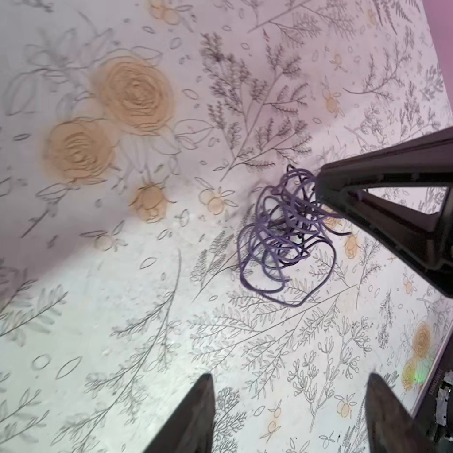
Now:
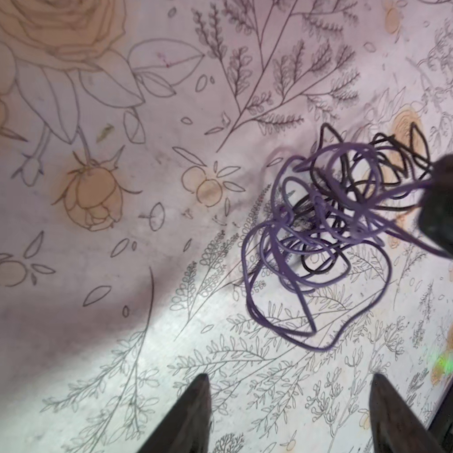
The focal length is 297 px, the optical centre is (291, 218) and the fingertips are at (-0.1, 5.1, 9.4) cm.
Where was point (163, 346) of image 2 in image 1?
[184, 305]
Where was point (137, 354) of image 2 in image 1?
[168, 308]
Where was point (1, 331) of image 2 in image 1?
[95, 277]
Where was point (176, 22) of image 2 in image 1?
[198, 110]
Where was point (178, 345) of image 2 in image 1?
[194, 307]
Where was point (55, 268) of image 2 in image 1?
[127, 242]
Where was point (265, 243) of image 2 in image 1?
[252, 242]
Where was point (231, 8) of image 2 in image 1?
[229, 102]
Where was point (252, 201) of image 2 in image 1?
[242, 213]
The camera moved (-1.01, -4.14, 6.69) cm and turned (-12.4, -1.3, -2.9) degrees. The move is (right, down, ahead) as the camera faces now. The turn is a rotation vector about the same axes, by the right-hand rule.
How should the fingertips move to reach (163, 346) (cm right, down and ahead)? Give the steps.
Match in image 1: (184, 305)
Lens distortion: small
Corrected for the turn = (184, 305) rotated by (12.4, 1.3, 2.9) degrees = (193, 233)
Parallax in y = 233 − 346 = -113 px
Pixels from centre = 233 − 218 = 15 px
Depth = (focal length × move down − pixels from centre × move ahead) ÷ parallax = (297 × (-4.14) − 15 × 6.69) ÷ (-113) = (-1229.58 − 100.35) ÷ (-113) = -1329.93 ÷ (-113) = 11.8 cm
Right of the camera ≈ -5.1 cm
Down from the camera ≈ 4.7 cm
Offset = (right, down, depth) − fingertips = (-5.1, 4.7, 11.8) − (-0.1, 5.1, 9.4) = (-5.0, -0.4, 2.4) cm
Between the fingers? no
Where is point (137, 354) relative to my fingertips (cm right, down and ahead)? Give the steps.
Match in image 1: (168, 308)
Lens distortion: small
Corrected for the turn = (168, 308) rotated by (12.4, 1.3, 2.9) degrees = (178, 235)
Parallax in y = 235 − 354 = -119 px
Pixels from centre = 235 − 218 = 17 px
Depth = (focal length × move down − pixels from centre × move ahead) ÷ parallax = (297 × (-4.14) − 17 × 6.69) ÷ (-119) = (-1229.58 − 113.73) ÷ (-119) = -1343.31 ÷ (-119) = 11.3 cm
Right of the camera ≈ -5.8 cm
Down from the camera ≈ 4.8 cm
Offset = (right, down, depth) − fingertips = (-5.8, 4.8, 11.3) − (-0.1, 5.1, 9.4) = (-5.7, -0.3, 1.9) cm
Between the fingers? no
